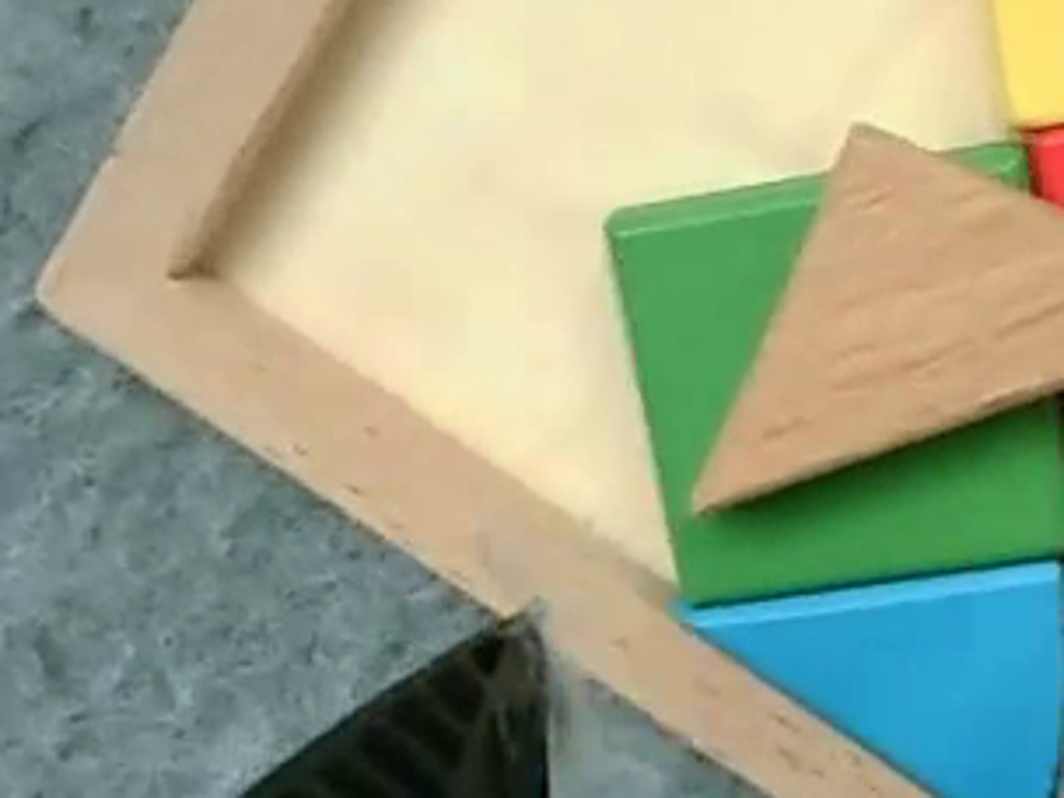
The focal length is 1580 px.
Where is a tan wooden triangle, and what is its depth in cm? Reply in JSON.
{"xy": [953, 295], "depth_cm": 12.3}
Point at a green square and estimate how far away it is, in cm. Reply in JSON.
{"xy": [974, 495], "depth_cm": 13.6}
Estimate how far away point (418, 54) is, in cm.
13.9
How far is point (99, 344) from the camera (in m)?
0.141
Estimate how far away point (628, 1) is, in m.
0.135
